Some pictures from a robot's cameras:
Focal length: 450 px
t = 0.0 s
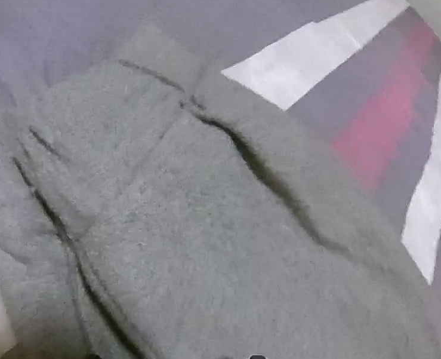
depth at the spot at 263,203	21.9 centimeters
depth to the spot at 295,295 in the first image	20.2 centimeters
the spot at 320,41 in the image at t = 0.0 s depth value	44.6 centimeters
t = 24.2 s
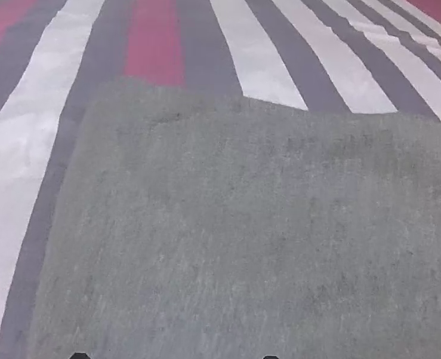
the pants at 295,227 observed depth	20.5 centimeters
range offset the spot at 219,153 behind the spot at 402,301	5.8 centimeters
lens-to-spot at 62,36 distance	46.2 centimeters
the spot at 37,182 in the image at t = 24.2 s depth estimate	26.3 centimeters
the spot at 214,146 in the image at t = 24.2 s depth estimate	24.1 centimeters
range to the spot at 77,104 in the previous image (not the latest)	19.6 centimeters
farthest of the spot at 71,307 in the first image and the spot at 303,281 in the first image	the spot at 303,281 in the first image
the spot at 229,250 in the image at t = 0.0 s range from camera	19.1 centimeters
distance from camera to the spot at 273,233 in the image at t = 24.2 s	20.1 centimeters
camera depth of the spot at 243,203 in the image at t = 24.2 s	21.3 centimeters
